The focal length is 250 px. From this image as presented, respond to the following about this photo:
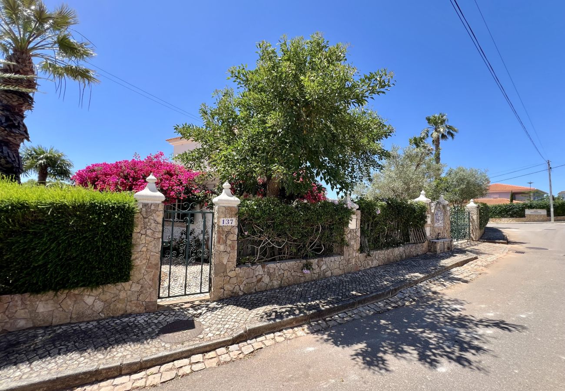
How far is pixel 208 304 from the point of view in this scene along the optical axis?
4.95 metres

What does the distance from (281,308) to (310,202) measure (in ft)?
10.0

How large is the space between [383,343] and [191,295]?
3.85m

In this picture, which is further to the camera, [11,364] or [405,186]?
[405,186]

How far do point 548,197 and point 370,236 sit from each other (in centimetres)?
4483

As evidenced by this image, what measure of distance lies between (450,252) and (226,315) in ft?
33.9

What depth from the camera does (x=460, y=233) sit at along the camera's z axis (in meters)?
14.0

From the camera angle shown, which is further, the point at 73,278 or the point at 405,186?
the point at 405,186

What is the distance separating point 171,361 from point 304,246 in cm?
409

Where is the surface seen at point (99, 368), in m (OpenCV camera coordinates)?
(-2.18, 2.06, 2.96)

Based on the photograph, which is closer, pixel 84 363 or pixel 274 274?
pixel 84 363

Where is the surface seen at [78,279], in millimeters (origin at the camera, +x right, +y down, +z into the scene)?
(-3290, 1356, 3998)

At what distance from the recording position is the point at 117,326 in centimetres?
394

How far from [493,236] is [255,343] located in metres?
17.9

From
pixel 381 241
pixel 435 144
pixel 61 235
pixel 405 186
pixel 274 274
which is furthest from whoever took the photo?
pixel 435 144

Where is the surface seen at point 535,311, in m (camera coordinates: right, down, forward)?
(4.77, 2.19, 4.68)

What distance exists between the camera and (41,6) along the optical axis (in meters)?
6.39

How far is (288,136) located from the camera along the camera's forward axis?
522 cm

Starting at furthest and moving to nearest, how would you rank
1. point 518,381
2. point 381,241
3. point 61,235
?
point 381,241
point 61,235
point 518,381

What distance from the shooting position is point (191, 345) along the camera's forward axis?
351 cm

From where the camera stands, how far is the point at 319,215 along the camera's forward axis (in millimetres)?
6672

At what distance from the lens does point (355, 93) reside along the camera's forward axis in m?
5.60

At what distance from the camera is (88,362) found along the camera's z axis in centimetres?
306
